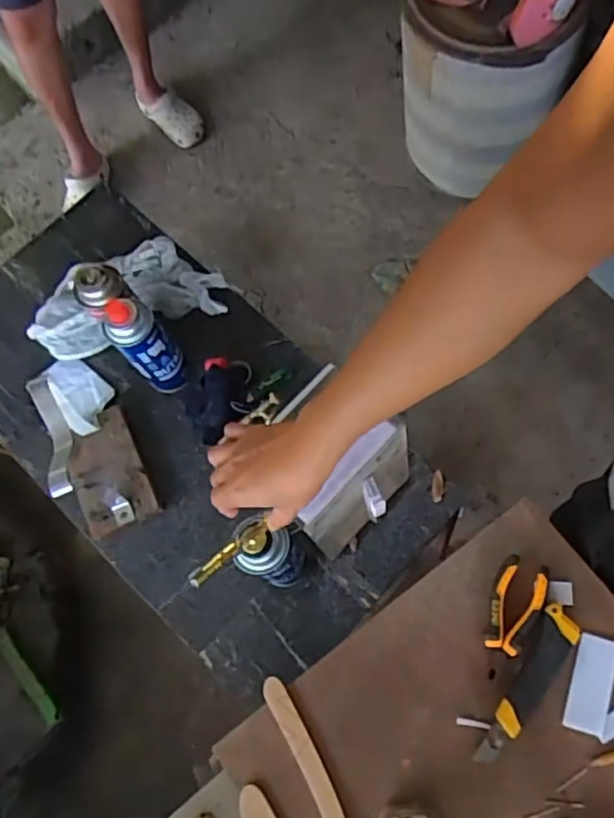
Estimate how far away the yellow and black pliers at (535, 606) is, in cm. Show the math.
Opposite edges: (544, 570), (506, 658)
Actual size across the line of sight ≈ 9.9 cm
Size in pixels = √((544 − 506)² + (658 − 570)²) = 96 px
Focal length ≈ 630 px
Depth = focal length × actual size / size in pixels = 630 × 9.9 / 96 = 65.0 cm
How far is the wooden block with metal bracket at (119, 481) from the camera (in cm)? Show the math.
Opposite edges: (105, 410), (148, 518)
Actual size across the line of sight ≈ 16.8 cm
Size in pixels = √((148 − 105)² + (518 − 410)²) = 116 px
Depth = focal length × actual size / size in pixels = 630 × 16.8 / 116 = 91.2 cm
